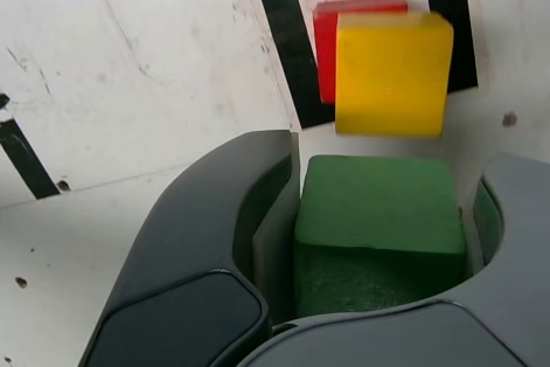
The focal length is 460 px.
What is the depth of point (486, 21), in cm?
22.3
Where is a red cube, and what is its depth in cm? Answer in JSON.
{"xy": [394, 2], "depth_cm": 19.5}
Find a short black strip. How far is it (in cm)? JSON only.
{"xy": [6, 131], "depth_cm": 28.7}
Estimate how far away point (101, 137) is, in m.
0.280
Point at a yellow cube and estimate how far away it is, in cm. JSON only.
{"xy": [394, 55], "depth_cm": 16.5}
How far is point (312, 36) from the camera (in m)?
0.236
